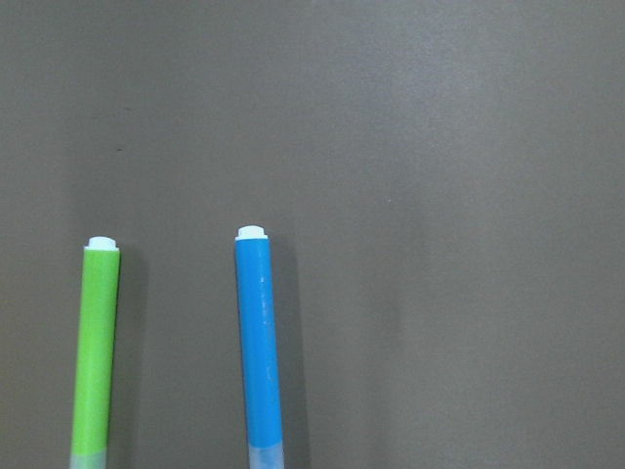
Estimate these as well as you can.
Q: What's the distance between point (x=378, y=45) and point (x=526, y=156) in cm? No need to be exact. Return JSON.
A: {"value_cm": 9}
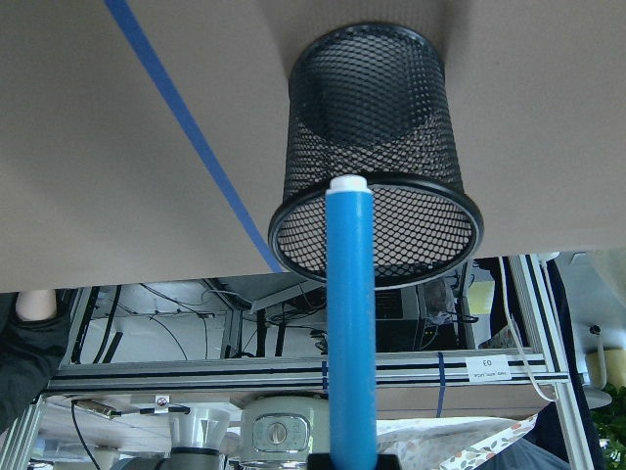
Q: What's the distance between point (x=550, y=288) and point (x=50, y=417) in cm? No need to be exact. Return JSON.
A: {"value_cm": 136}
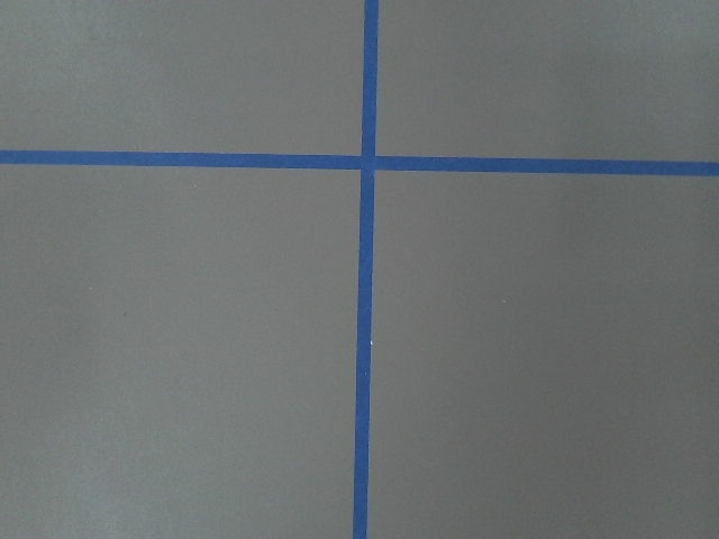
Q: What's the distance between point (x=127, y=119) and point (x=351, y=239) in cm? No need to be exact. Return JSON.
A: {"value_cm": 18}
